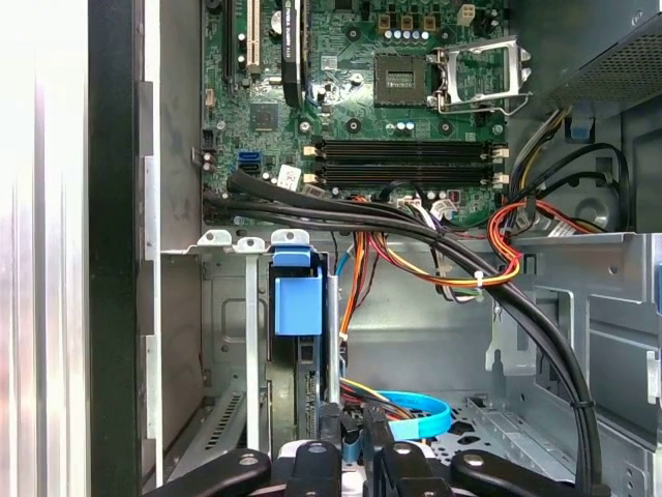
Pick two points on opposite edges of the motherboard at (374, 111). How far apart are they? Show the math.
Actual size ~ 24.3 cm
Edge pixels: (201, 109), (502, 113)
Size in the image = sqrt((502 - 201)**2 + (113 - 109)**2) = 301 px
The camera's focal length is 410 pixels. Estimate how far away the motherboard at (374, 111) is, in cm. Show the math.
Depth = focal length * actual size / size in the image = 410 * 24.3 / 301 = 33.1 cm
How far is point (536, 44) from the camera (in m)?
0.300
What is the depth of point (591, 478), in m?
0.205
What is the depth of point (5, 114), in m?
0.335
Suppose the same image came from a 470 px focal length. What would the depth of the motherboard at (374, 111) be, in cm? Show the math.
Depth = focal length * actual size / size in the image = 470 * 24.3 / 301 = 37.9 cm
